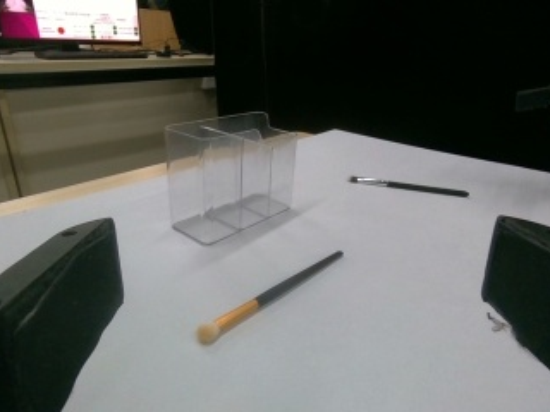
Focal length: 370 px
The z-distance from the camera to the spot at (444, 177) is 547 millimeters.
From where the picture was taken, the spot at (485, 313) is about 278 millimeters away.
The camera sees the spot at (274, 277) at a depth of 305 millimeters.
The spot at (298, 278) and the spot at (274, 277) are 20 millimeters apart.
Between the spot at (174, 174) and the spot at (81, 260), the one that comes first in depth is the spot at (81, 260).
